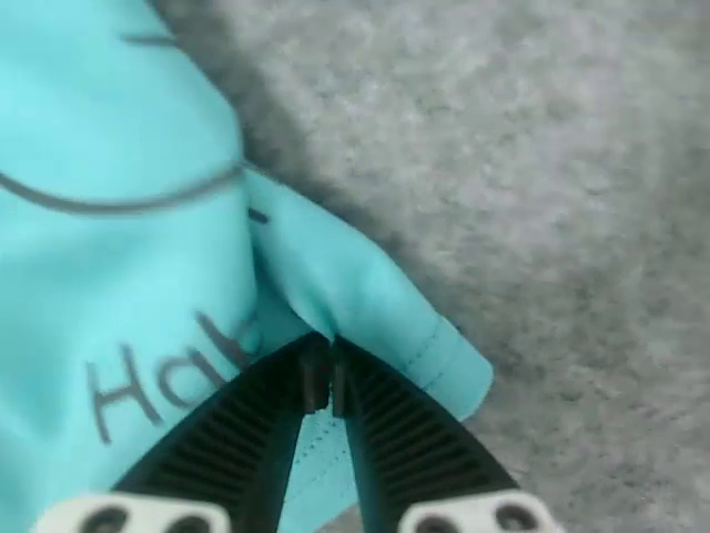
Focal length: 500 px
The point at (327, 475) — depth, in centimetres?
It's about 12.5 cm away.
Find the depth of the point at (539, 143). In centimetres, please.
10.0 cm or so.
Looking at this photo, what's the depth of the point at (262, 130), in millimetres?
98 mm.
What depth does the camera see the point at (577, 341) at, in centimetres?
Roughly 11.8 cm from the viewpoint.
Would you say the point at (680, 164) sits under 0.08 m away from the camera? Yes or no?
No.
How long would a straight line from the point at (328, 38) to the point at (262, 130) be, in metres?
It's about 0.021 m.
